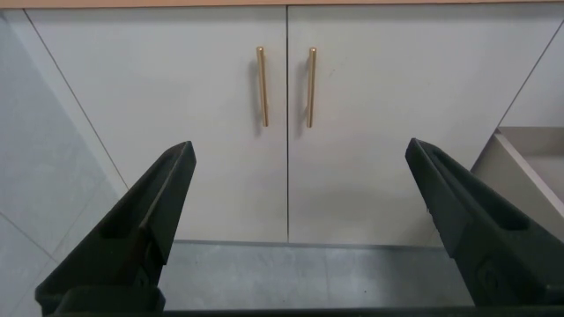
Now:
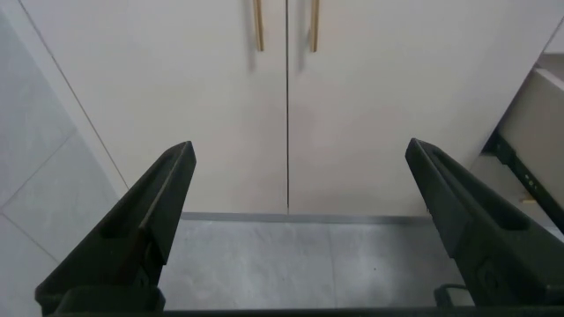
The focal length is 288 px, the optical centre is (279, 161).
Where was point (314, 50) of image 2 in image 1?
[310, 123]
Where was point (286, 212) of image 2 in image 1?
[287, 240]
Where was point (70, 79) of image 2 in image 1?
[104, 140]
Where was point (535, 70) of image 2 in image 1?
[495, 135]
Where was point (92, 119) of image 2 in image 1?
[119, 169]
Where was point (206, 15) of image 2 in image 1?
[221, 97]
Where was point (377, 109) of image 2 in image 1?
[365, 164]
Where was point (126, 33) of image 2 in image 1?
[153, 109]
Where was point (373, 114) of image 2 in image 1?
[361, 167]
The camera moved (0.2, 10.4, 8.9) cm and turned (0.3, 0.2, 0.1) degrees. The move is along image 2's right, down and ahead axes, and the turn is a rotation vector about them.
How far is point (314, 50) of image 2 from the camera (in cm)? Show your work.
Same point in image 1: (310, 123)
Lens distortion: small
Corrected for the turn = (310, 123) rotated by (-0.3, -0.2, -0.1) degrees = (309, 124)
Parallax in y = 124 − 50 = 74 px
Pixels from centre = 124 − 161 = -37 px
Depth = (focal length × move down − pixels from centre × move ahead) / parallax = (288 × 10.4 − (-37) × 8.9) / 74 = (2995.2 − (-329.3)) / 74 = 3324.5 / 74 = 44.9 cm
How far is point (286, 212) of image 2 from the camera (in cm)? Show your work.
Same point in image 1: (287, 240)
Lens distortion: small
Corrected for the turn = (287, 240) rotated by (-0.3, -0.2, -0.1) degrees = (286, 242)
Parallax in y = 242 − 212 = 30 px
Pixels from centre = 242 − 161 = 81 px
Depth = (focal length × move down − pixels from centre × move ahead) / parallax = (288 × 10.4 − 81 × 8.9) / 30 = (2995.2 − 720.9) / 30 = 2274.3 / 30 = 75.8 cm
